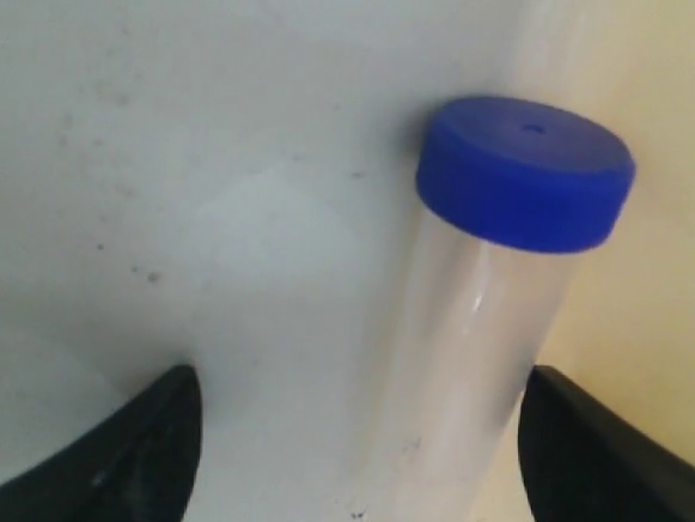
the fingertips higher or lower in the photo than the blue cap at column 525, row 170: Lower
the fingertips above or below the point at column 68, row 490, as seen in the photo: Above
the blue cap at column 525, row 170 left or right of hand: Right
